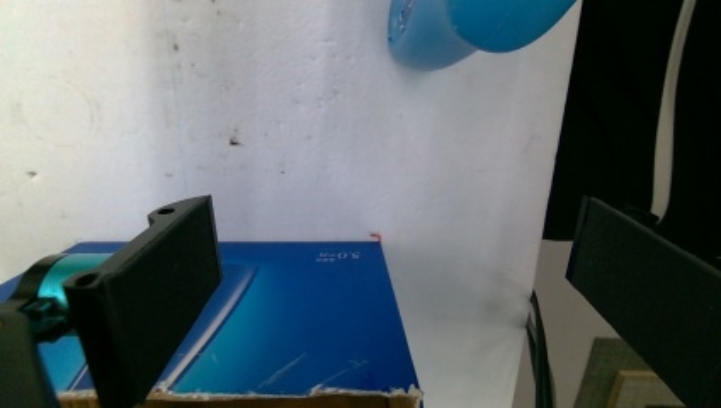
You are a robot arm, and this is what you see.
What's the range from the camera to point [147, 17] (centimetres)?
25.4 centimetres
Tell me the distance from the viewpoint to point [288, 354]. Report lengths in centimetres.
17.4 centimetres
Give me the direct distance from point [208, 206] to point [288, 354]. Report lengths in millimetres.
108 millimetres
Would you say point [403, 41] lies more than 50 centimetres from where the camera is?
No
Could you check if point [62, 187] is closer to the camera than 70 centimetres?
Yes
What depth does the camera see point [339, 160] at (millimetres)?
290 millimetres
